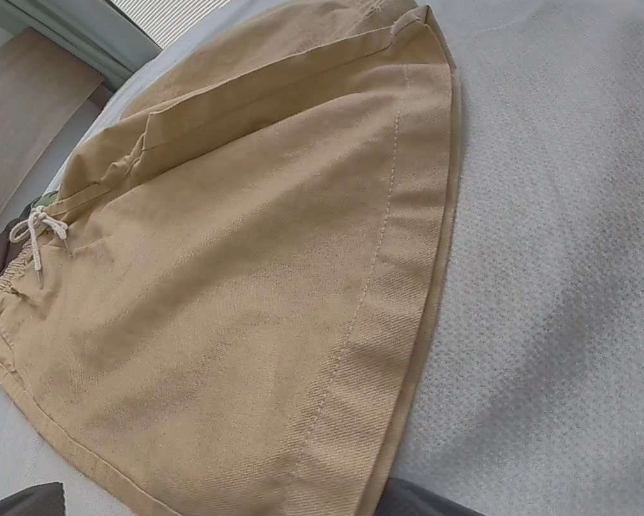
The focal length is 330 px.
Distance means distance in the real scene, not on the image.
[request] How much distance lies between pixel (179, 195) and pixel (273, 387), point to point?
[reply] Somewhere around 14.2 cm.
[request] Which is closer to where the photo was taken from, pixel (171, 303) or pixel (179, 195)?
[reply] Pixel (171, 303) is nearer.
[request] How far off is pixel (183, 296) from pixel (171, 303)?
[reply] Roughly 0.8 cm.
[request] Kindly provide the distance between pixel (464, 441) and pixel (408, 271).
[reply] It's about 5.1 cm.
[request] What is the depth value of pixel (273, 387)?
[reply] I'd estimate 10.2 cm.
